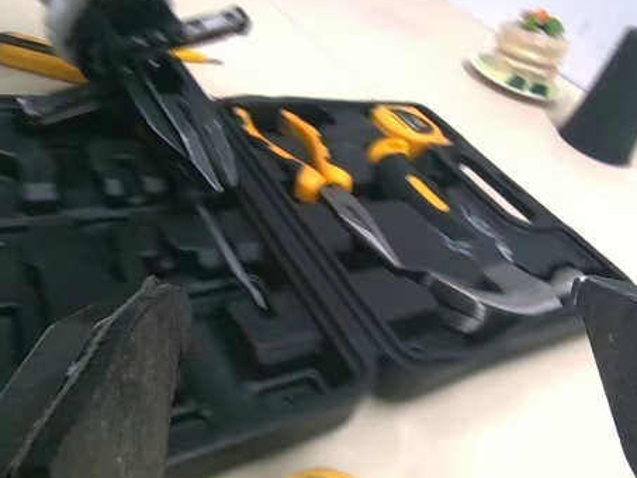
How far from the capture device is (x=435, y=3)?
2.934 ft

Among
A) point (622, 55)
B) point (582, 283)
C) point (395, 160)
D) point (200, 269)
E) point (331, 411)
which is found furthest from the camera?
point (622, 55)

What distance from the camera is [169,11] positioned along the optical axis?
283 millimetres

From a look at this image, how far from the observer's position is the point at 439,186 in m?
0.362

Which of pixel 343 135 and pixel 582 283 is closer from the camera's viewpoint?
pixel 582 283

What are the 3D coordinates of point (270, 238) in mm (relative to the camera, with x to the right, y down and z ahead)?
(-23, -1, 267)

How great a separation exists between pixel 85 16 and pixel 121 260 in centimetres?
12.5

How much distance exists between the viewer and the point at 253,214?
278mm

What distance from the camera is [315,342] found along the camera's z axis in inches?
9.05

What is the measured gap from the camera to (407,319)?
248 mm

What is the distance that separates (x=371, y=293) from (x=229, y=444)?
0.099 m

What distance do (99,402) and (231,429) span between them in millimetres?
126

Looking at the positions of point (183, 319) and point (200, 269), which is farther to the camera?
point (200, 269)

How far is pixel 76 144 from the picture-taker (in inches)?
11.84

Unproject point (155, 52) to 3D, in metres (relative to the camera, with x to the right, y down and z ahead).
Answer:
(-0.082, -0.094, 0.281)

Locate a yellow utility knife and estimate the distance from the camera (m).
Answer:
(27, 52), 0.373 m

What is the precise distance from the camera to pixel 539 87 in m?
0.626

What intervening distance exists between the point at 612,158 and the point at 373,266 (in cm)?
39.8
